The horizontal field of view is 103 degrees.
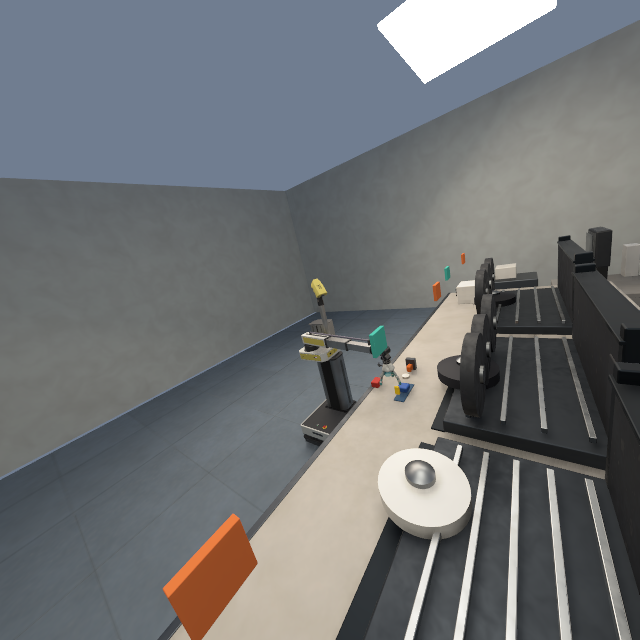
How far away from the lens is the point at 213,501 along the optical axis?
7.864ft

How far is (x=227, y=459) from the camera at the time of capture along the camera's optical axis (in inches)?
113.92

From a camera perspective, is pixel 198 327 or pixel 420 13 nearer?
pixel 420 13

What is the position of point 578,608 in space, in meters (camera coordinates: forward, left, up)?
(0.688, -0.699, -0.780)

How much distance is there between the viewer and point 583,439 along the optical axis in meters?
1.147

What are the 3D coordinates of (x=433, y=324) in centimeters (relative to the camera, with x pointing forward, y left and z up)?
(308.0, -137.4, -5.4)

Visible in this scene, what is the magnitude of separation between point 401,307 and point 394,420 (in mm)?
5696

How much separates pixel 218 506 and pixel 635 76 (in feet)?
25.189

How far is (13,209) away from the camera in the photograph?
3.720 m

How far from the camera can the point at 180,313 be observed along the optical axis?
5.496 metres

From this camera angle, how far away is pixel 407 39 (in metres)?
2.746

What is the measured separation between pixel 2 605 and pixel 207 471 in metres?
1.545

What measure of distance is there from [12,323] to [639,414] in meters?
6.133

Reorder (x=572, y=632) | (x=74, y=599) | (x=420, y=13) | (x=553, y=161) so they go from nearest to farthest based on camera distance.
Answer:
(x=572, y=632), (x=74, y=599), (x=420, y=13), (x=553, y=161)

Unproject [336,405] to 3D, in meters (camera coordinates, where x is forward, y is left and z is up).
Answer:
(2.873, -0.186, -0.965)

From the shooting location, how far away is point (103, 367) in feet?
14.717

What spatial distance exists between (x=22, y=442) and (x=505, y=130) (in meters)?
9.420

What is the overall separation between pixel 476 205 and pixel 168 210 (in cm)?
640.9

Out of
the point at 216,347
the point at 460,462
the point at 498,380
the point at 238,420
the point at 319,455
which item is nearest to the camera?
the point at 460,462

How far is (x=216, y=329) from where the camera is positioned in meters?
6.129

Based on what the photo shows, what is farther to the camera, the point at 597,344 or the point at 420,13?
the point at 420,13

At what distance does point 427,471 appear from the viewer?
102.7cm

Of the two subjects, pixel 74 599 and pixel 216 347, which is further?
pixel 216 347
